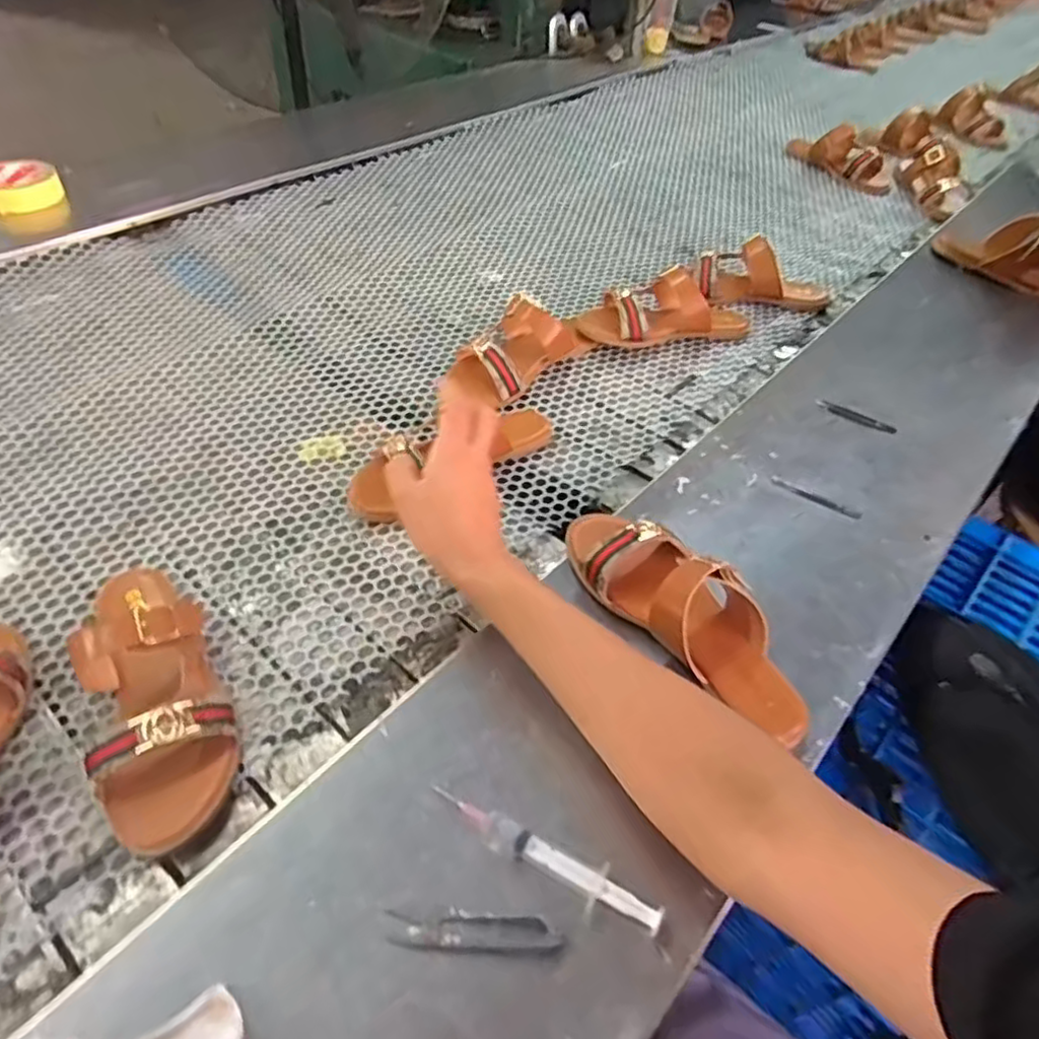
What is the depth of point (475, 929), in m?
0.397
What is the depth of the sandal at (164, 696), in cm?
49.7
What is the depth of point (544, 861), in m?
0.421
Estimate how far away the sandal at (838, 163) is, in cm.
134.8
